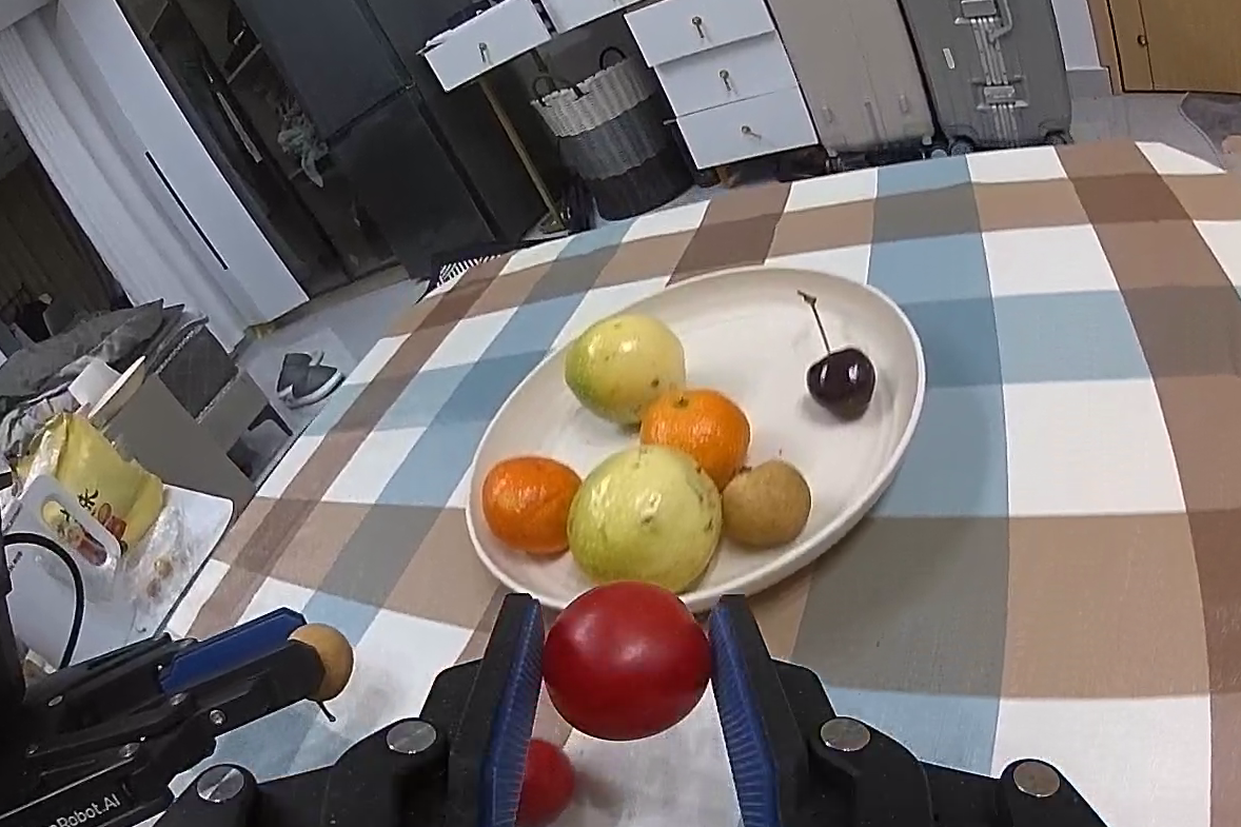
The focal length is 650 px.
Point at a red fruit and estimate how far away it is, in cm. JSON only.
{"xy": [549, 776], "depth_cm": 20.5}
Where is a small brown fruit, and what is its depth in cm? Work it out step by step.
Pixel: (765, 500)
Edges: (723, 504), (810, 504)
Size in pixels = 810 - 723 = 87 px
Actual size ≈ 3.5 cm
Depth = focal length × actual size / size in pixels = 650 × 3.5 / 87 = 26.1 cm
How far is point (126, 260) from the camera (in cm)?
299.9
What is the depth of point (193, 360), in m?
1.815
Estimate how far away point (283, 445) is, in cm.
214.6
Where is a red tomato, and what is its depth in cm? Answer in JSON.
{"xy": [625, 662], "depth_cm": 11.4}
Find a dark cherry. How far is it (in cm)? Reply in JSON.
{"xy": [842, 381], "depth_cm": 28.1}
